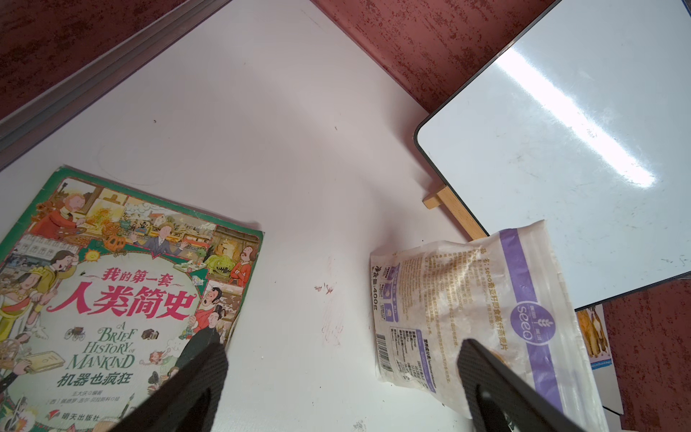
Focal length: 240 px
required lateral move for the history picture book seen at column 126, row 272 = Left
forward fingertip travel left to the history picture book seen at column 126, row 272 = 11.2 cm
the wooden stand seen at column 445, row 197 lateral offset from jaws = 16.8 cm to the right
the wooden stand seen at column 445, row 197 forward separation from the jaw tips along the gripper's axis = 30.5 cm
